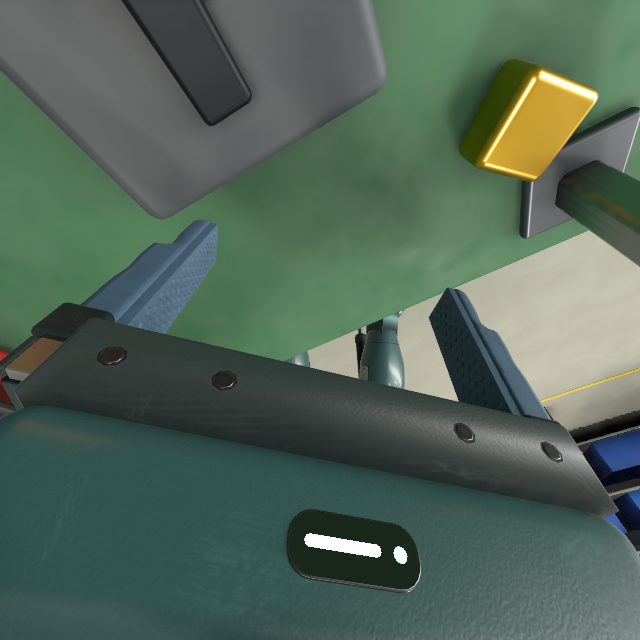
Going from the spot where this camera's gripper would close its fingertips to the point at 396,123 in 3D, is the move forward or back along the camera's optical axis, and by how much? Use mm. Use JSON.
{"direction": "forward", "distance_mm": 31}

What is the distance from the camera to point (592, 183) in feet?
0.657

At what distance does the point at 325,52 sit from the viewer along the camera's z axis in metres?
0.118

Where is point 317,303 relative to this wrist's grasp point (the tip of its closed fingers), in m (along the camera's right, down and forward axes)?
(-0.008, 0.007, 0.130)

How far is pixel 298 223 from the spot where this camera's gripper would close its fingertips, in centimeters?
8.4

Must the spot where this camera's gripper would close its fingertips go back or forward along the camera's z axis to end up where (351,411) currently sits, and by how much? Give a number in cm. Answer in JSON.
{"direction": "back", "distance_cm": 8.9}

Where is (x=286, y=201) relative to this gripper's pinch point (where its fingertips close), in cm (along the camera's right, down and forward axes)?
(-2.8, -5.6, 5.4)

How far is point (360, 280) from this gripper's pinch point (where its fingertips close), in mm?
122

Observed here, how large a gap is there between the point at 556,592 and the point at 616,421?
221.71 inches

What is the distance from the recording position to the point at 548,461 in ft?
0.213

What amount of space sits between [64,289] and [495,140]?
0.298 metres

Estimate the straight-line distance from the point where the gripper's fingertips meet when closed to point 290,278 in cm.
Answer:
10.8

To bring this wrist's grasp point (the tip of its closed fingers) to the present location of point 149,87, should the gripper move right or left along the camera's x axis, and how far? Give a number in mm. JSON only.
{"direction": "left", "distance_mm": 70}

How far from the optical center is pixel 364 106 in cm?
17.2

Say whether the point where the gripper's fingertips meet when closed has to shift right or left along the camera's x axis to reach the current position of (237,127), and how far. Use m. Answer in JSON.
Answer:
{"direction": "left", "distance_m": 0.041}

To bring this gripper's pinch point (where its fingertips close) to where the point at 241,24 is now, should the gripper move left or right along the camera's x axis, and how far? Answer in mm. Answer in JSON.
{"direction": "left", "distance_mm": 33}

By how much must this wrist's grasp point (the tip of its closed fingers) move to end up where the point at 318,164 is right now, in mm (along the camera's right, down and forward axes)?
(-7, -74, 40)

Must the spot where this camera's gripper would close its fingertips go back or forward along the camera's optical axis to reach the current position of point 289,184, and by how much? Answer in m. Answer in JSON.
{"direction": "forward", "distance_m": 0.046}

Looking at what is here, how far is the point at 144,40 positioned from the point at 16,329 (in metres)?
0.249

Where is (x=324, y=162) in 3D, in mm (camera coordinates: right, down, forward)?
(3, -97, 191)
